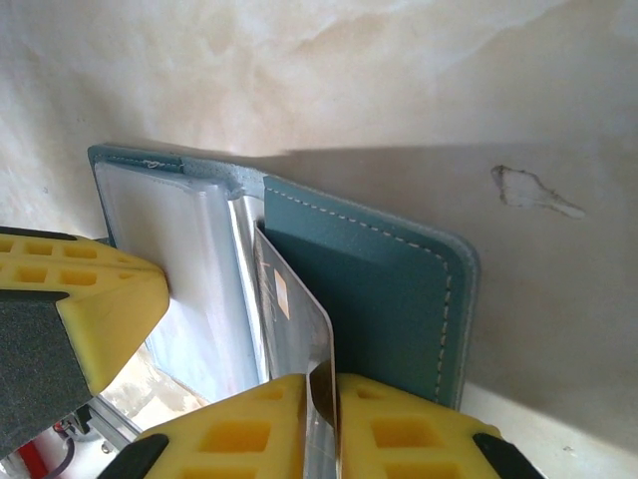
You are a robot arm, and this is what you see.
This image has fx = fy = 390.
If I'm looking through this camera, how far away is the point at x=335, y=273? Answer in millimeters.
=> 96 millimeters.
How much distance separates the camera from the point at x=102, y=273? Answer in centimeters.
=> 12.7 centimeters.
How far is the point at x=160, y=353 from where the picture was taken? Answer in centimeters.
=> 17.4 centimeters.
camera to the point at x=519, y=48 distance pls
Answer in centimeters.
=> 6.4 centimeters.
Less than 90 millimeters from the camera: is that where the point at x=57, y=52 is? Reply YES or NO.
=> NO.
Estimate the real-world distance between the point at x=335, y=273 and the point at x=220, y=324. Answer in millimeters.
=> 56 millimeters.
